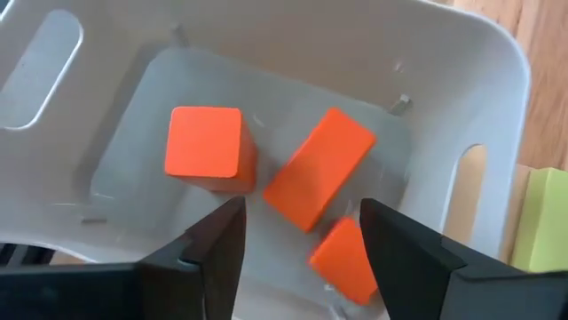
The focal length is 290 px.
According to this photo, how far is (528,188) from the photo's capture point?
0.555ft

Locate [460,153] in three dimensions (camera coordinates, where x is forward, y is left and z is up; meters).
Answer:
(0.124, -0.075, 0.004)

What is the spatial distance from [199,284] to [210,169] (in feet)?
0.19

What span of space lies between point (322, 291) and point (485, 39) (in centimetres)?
13.9

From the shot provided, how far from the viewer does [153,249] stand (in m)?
0.16

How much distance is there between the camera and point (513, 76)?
0.10 metres

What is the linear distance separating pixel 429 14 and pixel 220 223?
0.11 metres

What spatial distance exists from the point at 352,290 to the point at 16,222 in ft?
0.49

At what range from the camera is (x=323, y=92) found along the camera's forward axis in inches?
7.09

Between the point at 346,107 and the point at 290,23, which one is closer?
the point at 290,23

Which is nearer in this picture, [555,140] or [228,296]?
[228,296]

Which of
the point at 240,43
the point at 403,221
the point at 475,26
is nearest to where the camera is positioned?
the point at 403,221

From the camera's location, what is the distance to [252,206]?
16.9cm

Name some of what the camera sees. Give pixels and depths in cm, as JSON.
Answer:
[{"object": "bar", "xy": [320, 181], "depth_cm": 14.0}, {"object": "cube", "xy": [204, 146], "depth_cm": 11.5}]

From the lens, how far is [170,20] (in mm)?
168

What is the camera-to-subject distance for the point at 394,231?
0.265 feet

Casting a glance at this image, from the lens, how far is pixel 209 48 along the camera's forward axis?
181mm

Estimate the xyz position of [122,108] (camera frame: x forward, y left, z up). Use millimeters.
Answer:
(178, 102, 34)
